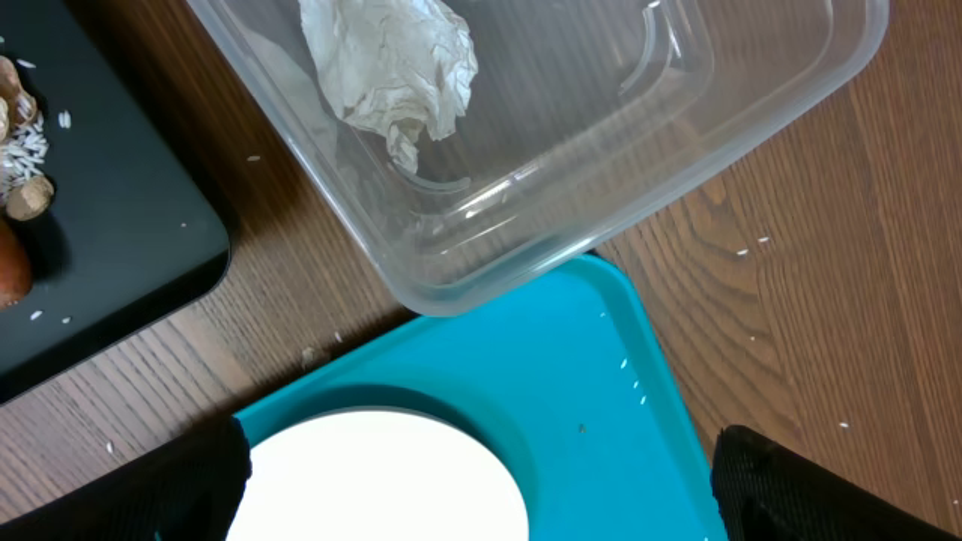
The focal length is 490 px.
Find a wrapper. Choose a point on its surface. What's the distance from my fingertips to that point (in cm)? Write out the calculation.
Where the fingertips would meet: pixel (478, 445), depth ≈ 9.5 cm
Wrapper: pixel (394, 68), depth ≈ 19.0 cm
Ahead = object depth - fingertip depth = 19.0 - 9.5 = 9.5 cm
Right of the fingertips ≈ -3.4 cm
Down from the fingertips ≈ -11.3 cm
Distance = √(ahead² + right² + down²) = √(9.5² + (-3.4)² + (-11.3)²) = 15.1 cm
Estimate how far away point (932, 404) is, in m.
0.35
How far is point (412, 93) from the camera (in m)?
0.19
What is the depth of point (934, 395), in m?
0.35
